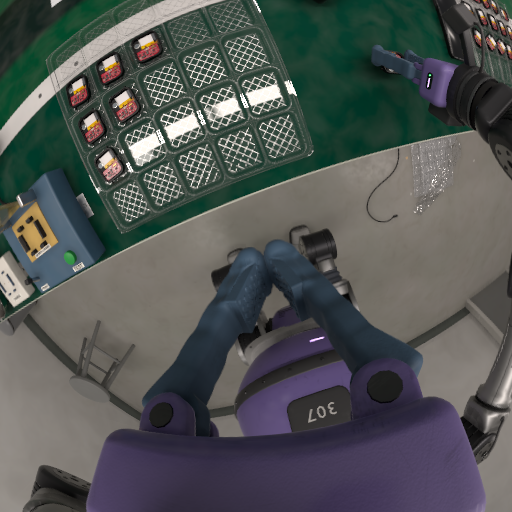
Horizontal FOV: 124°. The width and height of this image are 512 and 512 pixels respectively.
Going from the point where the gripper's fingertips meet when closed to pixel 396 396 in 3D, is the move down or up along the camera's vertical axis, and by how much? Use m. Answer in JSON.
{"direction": "down", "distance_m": 0.029}

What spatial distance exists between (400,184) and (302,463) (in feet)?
4.607

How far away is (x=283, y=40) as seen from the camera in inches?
8.44

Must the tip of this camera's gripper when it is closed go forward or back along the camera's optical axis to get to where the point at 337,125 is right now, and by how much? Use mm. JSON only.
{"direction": "forward", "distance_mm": 143}

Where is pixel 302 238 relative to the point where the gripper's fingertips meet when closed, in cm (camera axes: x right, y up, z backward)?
(16.1, 6.8, -70.5)

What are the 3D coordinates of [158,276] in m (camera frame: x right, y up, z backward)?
(-0.536, -0.113, -1.220)

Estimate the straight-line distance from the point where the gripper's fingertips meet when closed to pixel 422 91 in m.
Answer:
0.236

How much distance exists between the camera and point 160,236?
3.648ft

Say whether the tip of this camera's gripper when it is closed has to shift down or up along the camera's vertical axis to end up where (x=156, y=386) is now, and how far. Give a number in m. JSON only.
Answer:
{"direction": "down", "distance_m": 0.042}

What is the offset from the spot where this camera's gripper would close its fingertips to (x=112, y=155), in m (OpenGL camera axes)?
(-0.198, 0.138, -0.119)

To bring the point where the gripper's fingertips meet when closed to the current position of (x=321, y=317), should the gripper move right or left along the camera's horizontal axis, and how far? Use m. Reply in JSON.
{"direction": "right", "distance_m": 0.018}

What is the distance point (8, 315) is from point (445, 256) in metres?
2.363

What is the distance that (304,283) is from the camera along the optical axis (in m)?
0.094

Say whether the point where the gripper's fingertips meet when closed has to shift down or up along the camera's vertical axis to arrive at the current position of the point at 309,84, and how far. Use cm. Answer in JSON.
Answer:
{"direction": "up", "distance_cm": 23.0}

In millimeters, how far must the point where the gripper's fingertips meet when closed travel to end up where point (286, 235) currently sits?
1065

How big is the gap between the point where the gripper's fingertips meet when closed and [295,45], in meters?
0.295

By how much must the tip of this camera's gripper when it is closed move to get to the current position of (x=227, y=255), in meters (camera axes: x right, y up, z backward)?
(-0.152, 0.007, -1.059)

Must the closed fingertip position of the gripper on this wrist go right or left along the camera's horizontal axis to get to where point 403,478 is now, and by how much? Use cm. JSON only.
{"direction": "right", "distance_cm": 1.6}

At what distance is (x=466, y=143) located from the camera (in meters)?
0.984

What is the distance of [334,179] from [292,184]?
215 millimetres
